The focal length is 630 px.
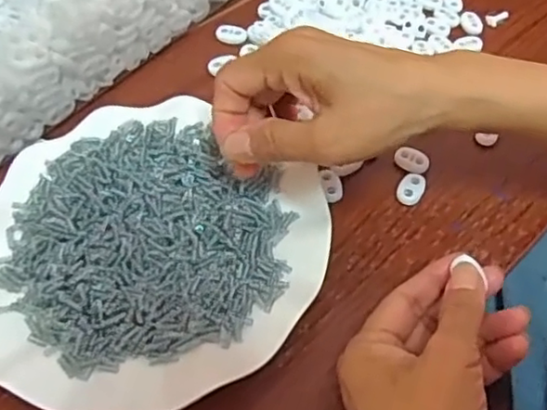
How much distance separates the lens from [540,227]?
14.34 inches

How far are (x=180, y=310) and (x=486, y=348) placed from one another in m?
0.155

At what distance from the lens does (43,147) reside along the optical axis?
398 mm

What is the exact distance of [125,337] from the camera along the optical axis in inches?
13.12

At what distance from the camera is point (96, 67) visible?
42.8 centimetres

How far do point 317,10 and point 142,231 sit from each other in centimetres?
21.4

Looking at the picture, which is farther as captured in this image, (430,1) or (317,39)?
(430,1)

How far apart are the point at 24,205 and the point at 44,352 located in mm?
89

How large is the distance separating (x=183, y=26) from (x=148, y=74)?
45 mm

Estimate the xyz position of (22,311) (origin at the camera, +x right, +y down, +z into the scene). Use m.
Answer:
(-0.122, 0.051, 0.349)

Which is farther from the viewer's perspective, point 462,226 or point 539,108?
point 462,226

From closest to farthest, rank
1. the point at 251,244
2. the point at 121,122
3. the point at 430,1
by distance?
the point at 251,244 → the point at 121,122 → the point at 430,1

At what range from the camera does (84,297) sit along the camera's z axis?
342 millimetres

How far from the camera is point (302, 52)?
11.93 inches

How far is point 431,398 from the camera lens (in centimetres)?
25.1

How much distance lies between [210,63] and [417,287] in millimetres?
223

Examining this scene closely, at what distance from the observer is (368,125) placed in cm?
30.1

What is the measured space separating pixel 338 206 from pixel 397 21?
0.168 m

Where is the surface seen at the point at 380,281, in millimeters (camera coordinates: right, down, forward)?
(61, 43, 357)

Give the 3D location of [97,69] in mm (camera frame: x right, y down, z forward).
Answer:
(-112, -90, 431)

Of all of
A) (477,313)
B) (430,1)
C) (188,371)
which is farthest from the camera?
(430,1)

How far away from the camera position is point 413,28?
1.502 ft

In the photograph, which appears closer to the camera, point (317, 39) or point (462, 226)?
point (317, 39)
